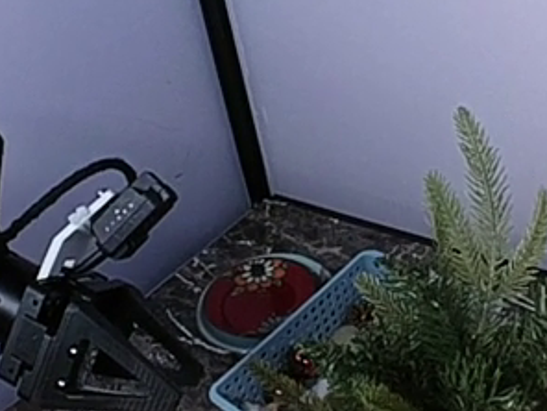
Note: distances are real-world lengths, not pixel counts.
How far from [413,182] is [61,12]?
0.56 metres

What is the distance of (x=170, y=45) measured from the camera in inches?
37.52

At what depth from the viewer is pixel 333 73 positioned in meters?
0.92

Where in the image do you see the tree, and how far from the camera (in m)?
[486, 397], 0.280 m

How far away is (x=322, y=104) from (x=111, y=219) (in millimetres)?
649

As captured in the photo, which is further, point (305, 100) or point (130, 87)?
point (305, 100)

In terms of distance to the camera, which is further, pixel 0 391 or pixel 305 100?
pixel 305 100

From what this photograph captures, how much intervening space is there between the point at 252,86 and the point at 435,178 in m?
0.73

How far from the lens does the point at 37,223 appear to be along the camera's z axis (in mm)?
843

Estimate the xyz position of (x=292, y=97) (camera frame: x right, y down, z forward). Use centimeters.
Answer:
(3.1, -17.3, 100.3)

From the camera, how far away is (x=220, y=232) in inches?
45.20

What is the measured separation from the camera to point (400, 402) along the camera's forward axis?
0.943ft

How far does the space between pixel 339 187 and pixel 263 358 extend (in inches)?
15.67

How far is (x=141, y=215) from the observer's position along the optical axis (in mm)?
366

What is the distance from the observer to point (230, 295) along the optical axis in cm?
90.6

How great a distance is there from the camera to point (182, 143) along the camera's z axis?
1.02 metres

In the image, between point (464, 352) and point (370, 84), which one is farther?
point (370, 84)

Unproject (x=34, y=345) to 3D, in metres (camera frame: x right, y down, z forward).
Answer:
(-0.132, 0.081, 0.333)
